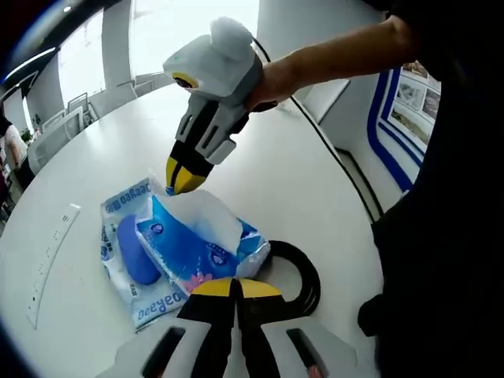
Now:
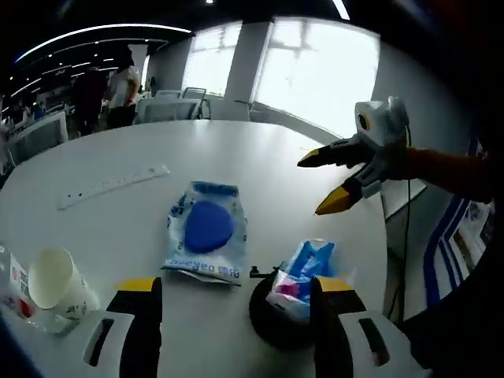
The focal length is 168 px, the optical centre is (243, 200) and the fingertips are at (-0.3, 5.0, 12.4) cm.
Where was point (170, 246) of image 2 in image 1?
[125, 298]
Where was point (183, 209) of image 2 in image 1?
[111, 243]
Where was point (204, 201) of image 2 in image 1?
[124, 218]
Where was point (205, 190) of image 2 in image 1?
[120, 205]
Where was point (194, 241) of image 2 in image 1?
[142, 274]
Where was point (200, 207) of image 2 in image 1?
[123, 229]
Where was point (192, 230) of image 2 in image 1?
[131, 262]
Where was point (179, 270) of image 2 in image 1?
[151, 322]
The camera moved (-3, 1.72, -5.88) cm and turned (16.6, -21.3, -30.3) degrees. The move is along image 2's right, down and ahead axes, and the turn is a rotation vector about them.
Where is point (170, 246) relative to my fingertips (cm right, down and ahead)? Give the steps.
Match in image 1: (125, 298)
Lens distortion: large, but it has little effect on this depth
With the camera's turn undone = (125, 298) rotated by (-16.6, 21.3, 30.3) degrees = (149, 283)
Disparity in y = 283 - 246 = 37 px
Pixels from centre = 283 - 200 = 83 px
Depth = (focal length * move down - pixels from centre * move ahead) / disparity = (168 * 1.72 - 83 * (-5.88)) / 37 = (288.96 - (-488.04)) / 37 = 777 / 37 = 21.0 cm
Right of the camera ≈ -10.0 cm
Down from the camera ≈ 6.4 cm
Offset = (right, down, depth) - fingertips = (-10.0, 6.4, 21.0) - (-0.3, 5.0, 12.4) = (-9.7, 1.4, 8.6) cm
Between the fingers? no
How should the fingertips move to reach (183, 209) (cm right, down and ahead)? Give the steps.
Match in image 1: (111, 243)
Lens distortion: too large to triangulate
Estimated depth ≈ 28.6 cm
Right of the camera ≈ -10.6 cm
Down from the camera ≈ 1.7 cm
Offset = (right, down, depth) - fingertips = (-10.6, 1.7, 28.6) - (-0.3, 5.0, 12.4) = (-10.3, -3.3, 16.2) cm
Between the fingers? no
